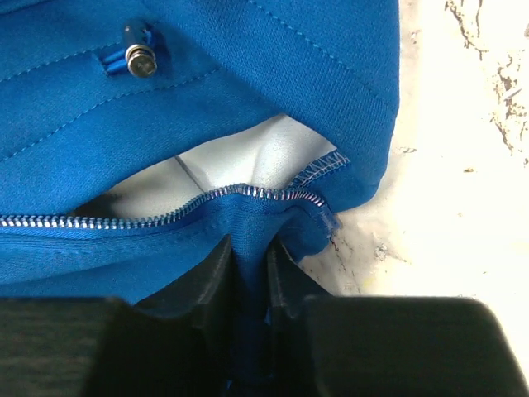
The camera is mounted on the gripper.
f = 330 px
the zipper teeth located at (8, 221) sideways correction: Left: 92 millimeters.
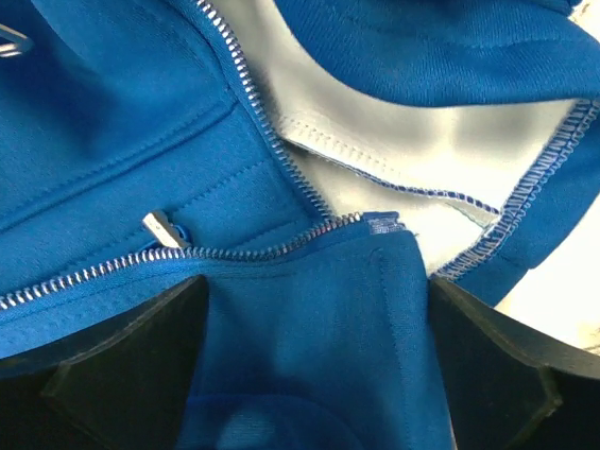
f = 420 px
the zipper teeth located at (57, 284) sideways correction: Left: 84 millimeters.
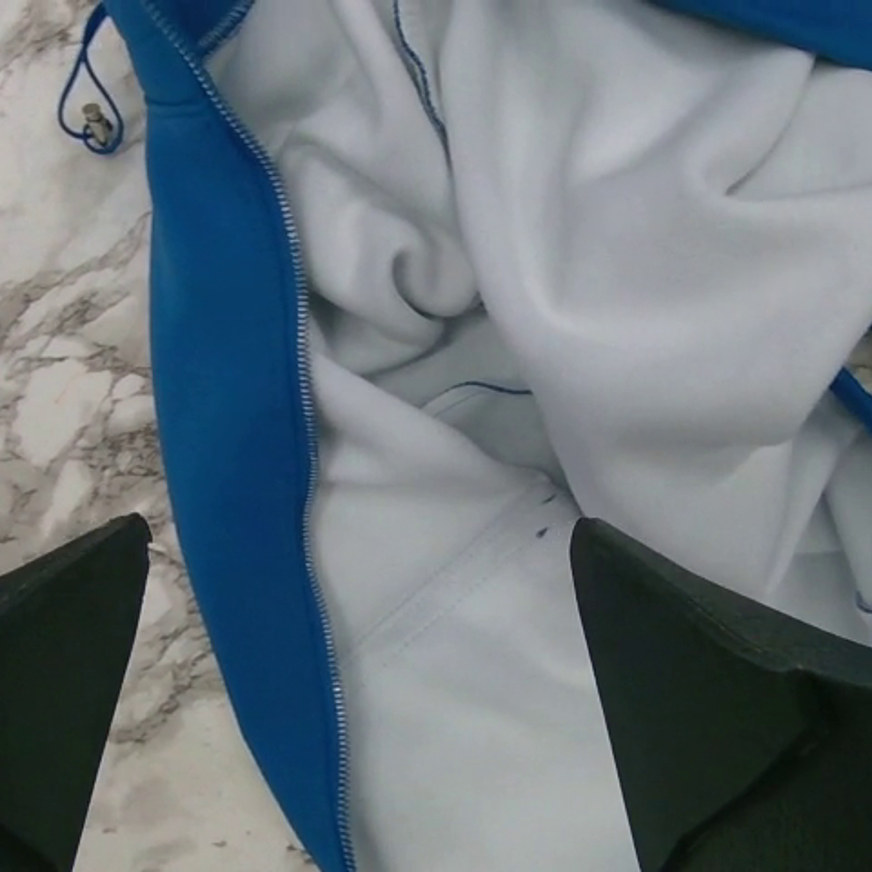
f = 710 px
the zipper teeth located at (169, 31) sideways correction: Left: 69 millimeters.
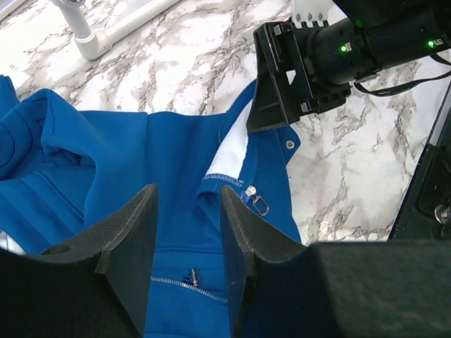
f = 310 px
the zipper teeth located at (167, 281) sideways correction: Left: 30 millimeters.
